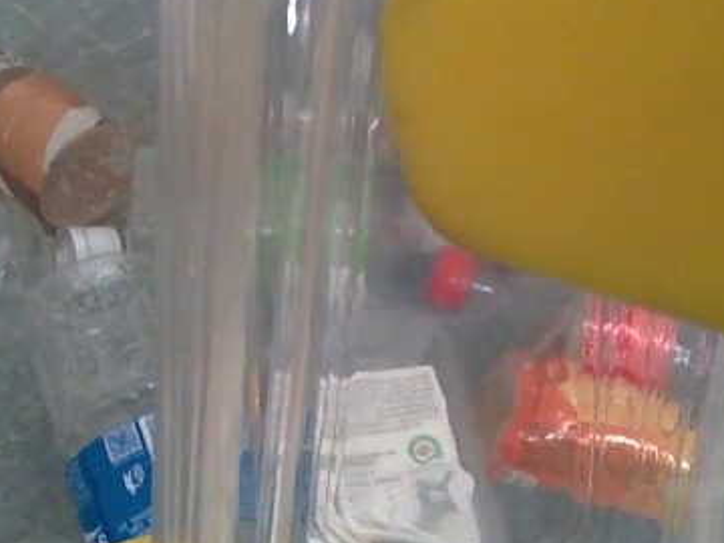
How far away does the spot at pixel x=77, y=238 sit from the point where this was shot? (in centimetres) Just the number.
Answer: 36.4
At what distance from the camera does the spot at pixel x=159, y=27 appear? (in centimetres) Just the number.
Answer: 48.7
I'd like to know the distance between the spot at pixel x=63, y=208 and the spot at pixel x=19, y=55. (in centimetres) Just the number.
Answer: 14.0
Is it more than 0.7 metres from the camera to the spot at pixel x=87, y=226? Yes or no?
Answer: No.
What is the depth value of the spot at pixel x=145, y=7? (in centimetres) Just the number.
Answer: 49.4
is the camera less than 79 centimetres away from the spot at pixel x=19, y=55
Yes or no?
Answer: Yes.
